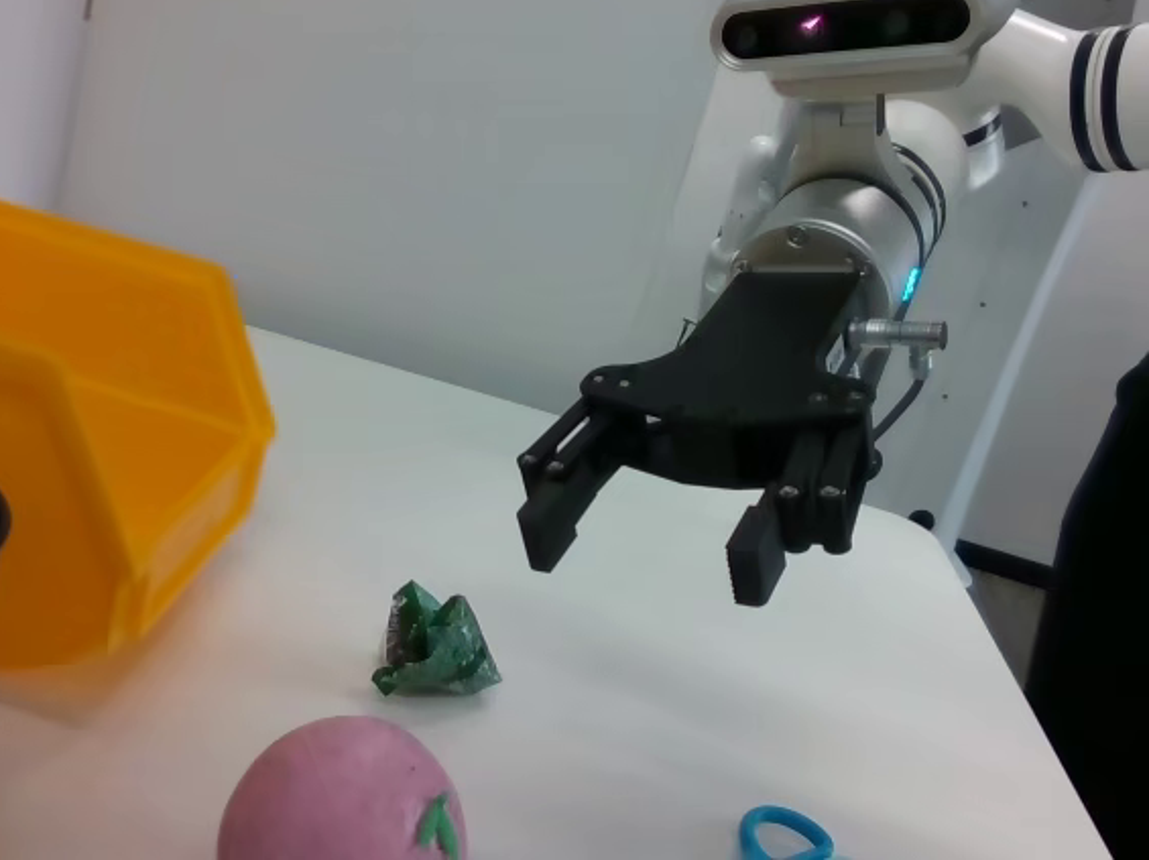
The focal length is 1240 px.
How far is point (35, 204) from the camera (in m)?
0.810
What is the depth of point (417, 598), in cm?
45.6
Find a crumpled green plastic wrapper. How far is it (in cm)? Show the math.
Location: (440, 647)
Edges: (437, 602), (437, 694)
Size in the image = 694 - 602 = 92 px
Physical size: about 3.3 cm
Depth = focal length * physical size / size in the image = 1240 * 3.3 / 92 = 44.5 cm
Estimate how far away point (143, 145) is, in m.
0.821
